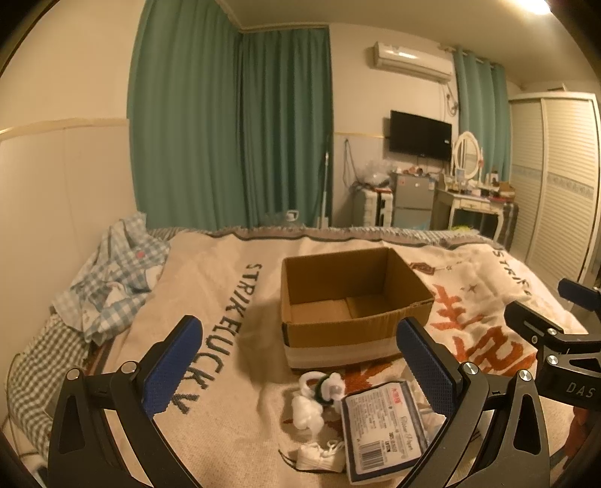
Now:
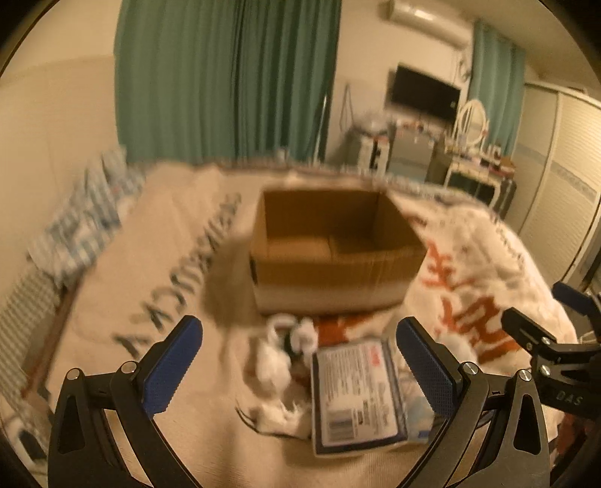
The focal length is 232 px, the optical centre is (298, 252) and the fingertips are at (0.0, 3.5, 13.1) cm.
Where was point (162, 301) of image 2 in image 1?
[201, 362]
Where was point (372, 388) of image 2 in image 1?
[396, 421]
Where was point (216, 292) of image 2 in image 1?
[248, 353]
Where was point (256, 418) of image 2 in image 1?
[295, 459]
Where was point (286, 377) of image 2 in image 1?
[320, 422]
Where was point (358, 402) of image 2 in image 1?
[385, 434]
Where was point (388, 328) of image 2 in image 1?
[405, 372]
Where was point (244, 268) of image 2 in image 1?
[272, 332]
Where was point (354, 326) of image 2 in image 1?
[376, 374]
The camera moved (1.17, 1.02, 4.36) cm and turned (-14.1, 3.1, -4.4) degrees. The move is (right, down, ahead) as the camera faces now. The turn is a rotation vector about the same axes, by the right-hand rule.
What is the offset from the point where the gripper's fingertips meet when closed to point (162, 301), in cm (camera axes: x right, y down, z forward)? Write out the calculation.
Same point in image 1: (201, 362)
Lens distortion: too large to triangulate
Estimated depth ≈ 24.3 cm
Right of the camera ≈ -16.5 cm
Down from the camera ≈ 6.0 cm
Offset = (right, down, depth) − fingertips = (-16.5, 6.0, 24.3) − (0.0, 3.5, 13.1) = (-16.5, 2.5, 11.2) cm
Between the fingers? no
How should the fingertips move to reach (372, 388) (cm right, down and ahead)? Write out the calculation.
Same point in image 1: (396, 421)
Lens distortion: too large to triangulate
Estimated depth ≈ 17.6 cm
Right of the camera ≈ 6.8 cm
Down from the camera ≈ 12.3 cm
Offset = (right, down, depth) − fingertips = (6.8, 12.3, 17.6) − (0.0, 3.5, 13.1) = (6.8, 8.8, 4.5) cm
Between the fingers? no
